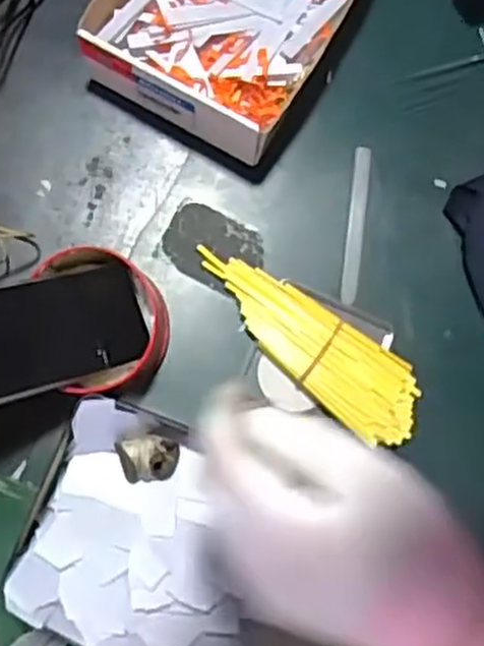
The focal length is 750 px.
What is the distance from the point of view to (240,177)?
2.023 ft

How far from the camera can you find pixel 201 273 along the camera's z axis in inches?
23.81

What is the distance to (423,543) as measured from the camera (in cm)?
33.9

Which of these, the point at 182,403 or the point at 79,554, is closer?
the point at 79,554

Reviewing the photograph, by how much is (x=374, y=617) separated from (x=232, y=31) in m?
0.442

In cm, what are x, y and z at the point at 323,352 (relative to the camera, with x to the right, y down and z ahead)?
(6.0, 1.8, 58.1)

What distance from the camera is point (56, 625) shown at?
0.504 metres

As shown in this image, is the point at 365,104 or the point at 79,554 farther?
the point at 365,104

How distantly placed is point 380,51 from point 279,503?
46.0 centimetres

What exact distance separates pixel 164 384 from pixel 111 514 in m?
0.101

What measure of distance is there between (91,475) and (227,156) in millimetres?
269

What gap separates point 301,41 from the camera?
1.983ft

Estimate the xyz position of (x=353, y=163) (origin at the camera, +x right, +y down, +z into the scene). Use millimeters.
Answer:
(94, -136, 627)

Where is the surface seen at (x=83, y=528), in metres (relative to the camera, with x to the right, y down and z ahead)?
(-0.109, 0.135, 0.539)

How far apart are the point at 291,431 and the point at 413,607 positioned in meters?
0.080

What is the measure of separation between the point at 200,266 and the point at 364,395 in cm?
15.8

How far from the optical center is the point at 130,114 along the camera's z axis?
2.035 feet

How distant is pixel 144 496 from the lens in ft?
1.810

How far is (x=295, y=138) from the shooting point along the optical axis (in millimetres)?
617

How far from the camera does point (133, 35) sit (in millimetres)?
577
